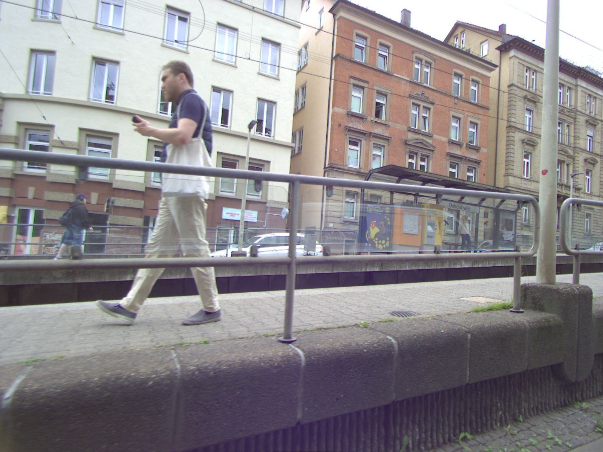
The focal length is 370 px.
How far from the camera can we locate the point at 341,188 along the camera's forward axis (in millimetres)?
23859

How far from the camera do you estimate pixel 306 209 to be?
2595cm

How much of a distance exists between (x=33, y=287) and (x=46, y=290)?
27 centimetres

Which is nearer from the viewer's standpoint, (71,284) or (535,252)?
(535,252)

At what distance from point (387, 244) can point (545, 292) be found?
11.3 metres

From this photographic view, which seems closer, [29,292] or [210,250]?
[210,250]

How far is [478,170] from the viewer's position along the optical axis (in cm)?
2957

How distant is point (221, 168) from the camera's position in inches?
77.6

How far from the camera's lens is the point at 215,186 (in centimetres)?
222

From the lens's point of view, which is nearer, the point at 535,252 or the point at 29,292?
the point at 535,252

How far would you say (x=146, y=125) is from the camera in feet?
7.90

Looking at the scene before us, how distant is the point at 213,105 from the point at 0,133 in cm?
2068

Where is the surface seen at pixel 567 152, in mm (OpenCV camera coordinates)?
(25364, -6735, 34818)

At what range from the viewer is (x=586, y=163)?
36308 millimetres

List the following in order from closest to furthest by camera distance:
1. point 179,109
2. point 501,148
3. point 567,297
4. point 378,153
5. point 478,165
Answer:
point 179,109 < point 567,297 < point 378,153 < point 478,165 < point 501,148

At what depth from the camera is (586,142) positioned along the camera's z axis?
3670 cm

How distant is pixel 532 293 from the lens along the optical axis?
9.64 feet

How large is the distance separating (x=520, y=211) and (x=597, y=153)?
534 inches

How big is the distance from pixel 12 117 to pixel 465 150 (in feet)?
94.1

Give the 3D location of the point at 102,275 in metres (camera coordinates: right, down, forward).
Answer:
(-4.51, 1.09, 8.53)

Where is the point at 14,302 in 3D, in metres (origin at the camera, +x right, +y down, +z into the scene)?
(-6.37, 1.64, 8.42)

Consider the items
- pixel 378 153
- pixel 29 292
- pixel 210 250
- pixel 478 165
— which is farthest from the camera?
pixel 478 165

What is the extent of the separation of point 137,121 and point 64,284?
8.06 m
